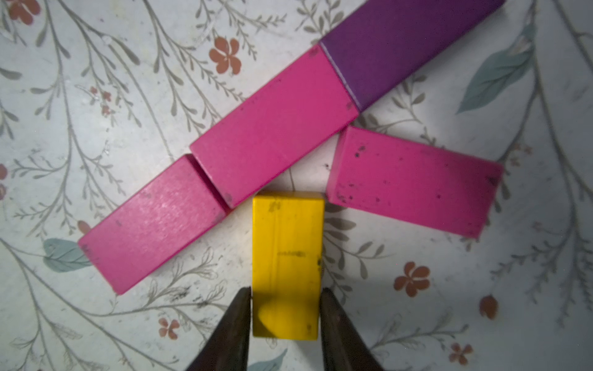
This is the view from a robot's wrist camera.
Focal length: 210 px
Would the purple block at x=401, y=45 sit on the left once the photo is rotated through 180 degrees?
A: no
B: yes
B

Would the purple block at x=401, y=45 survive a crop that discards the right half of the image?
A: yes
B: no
B

